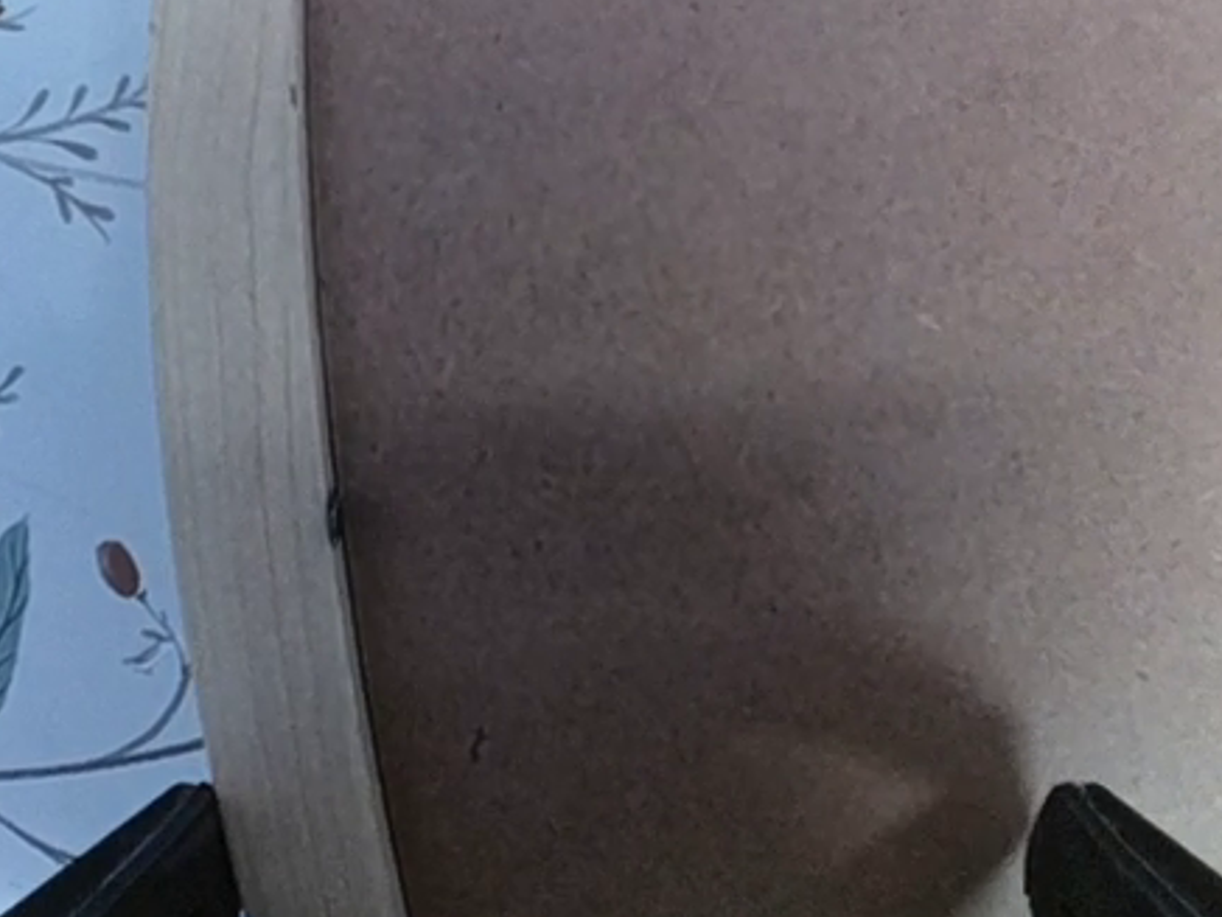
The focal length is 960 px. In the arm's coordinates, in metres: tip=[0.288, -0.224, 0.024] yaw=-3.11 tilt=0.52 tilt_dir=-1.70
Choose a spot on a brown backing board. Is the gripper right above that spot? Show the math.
Brown backing board: at (931, 206)
Spot straight below the gripper: (631, 823)
Offset right in the image ≈ 0.036 m
Offset up in the image ≈ 0.072 m
Image right, in the arm's axes = (cos(yaw), sin(yaw)) = (cos(-3.11), sin(-3.11)) = (-1.000, -0.032)
Image up, in the arm's axes = (-sin(yaw), cos(yaw)) = (0.032, -1.000)
Move = offset right × image right + offset up × image up = 0.036 × (-1.000, -0.032) + 0.072 × (0.032, -1.000) = (-0.034, -0.073) m
New position = tip + move = (0.288, -0.224) + (-0.034, -0.073) = (0.254, -0.297) m
Length of the move = √((-0.034)² + (-0.073)²) = 0.081 m
Lined up (within 0.02 m)? 0.081 ≥ 0.02, so no
